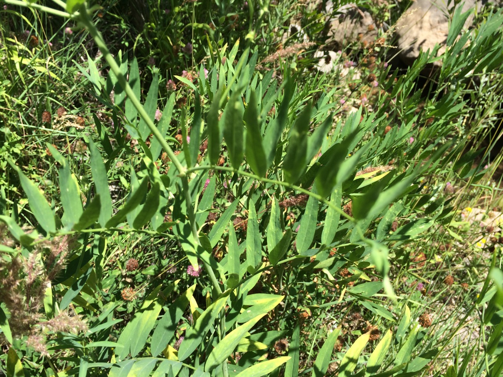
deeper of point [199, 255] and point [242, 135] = Point [199, 255].
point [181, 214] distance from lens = 442 mm.
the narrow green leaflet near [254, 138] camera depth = 340 mm.
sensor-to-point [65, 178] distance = 371 mm.
